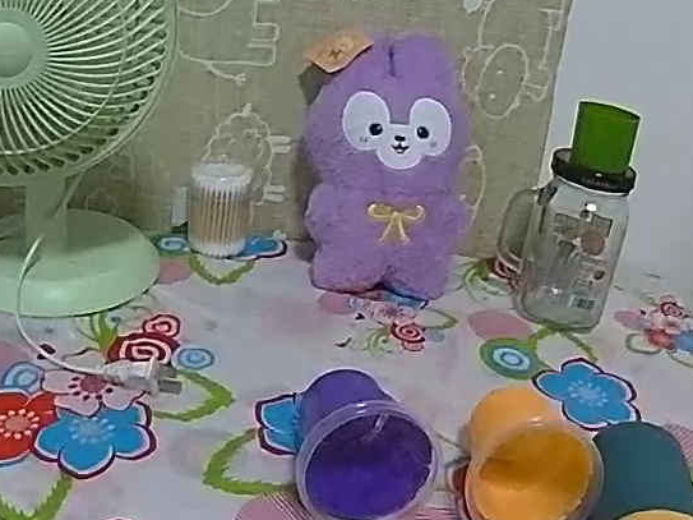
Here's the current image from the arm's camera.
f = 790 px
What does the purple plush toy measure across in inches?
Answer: 4.8 inches
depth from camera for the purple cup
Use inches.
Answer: 17.5 inches
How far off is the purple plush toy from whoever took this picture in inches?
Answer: 24.6 inches
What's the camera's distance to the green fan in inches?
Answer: 17.5 inches
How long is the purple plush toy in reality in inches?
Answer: 8.2 inches
